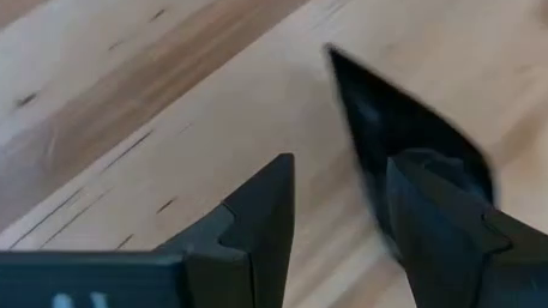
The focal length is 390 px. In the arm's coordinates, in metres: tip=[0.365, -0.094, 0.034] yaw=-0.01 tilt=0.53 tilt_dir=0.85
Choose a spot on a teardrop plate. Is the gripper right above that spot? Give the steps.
Teardrop plate: pixel (405, 129)
Where the gripper would land: (319, 168)
Error right in the image ≈ 0.023 m
Error up in the image ≈ 0.012 m
Image right, in the arm's axes = (cos(yaw), sin(yaw)) = (cos(-0.01), sin(-0.01)) = (1.000, -0.010)
Image up, in the arm's axes = (-sin(yaw), cos(yaw)) = (0.010, 1.000)
Move = error right × image right + error up × image up = 0.023 × (1.000, -0.010) + 0.012 × (0.010, 1.000) = (0.023, 0.012) m
Target = tip + move = (0.365, -0.094) + (0.023, 0.012) = (0.388, -0.082) m
Length of the move = √(0.023² + 0.012²) = 0.026 m
Lined up (within 0.02 m)? 0.026 ≥ 0.02, so no
